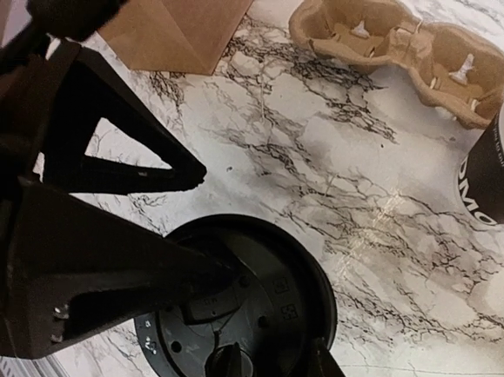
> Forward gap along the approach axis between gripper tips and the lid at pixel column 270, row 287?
0.024 m
